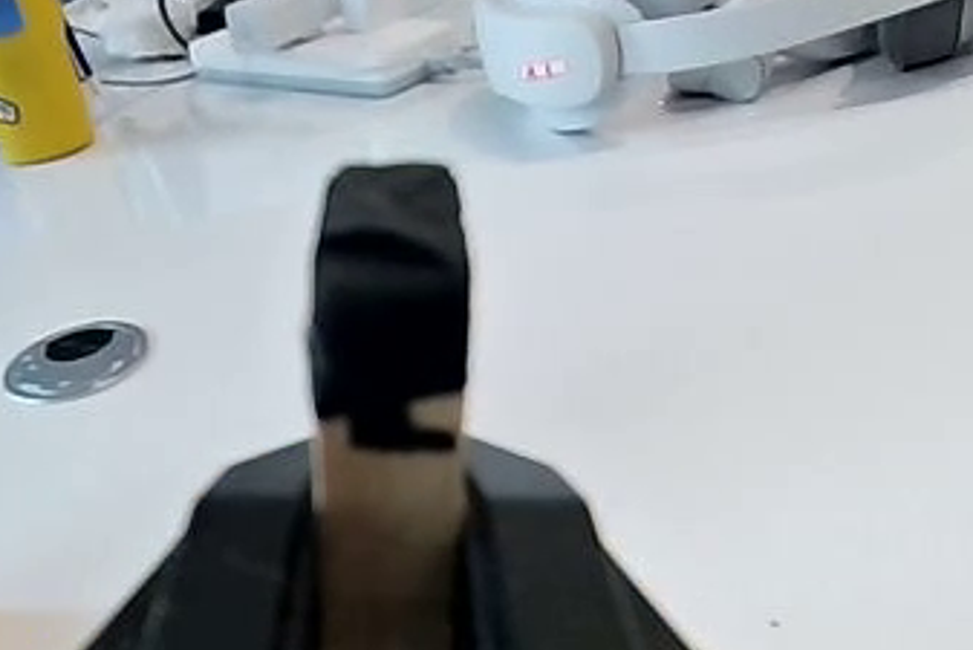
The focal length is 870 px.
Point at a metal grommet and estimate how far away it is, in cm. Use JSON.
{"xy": [82, 359], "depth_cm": 34.2}
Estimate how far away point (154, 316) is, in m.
0.37
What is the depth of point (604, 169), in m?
0.42
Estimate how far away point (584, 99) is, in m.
0.44
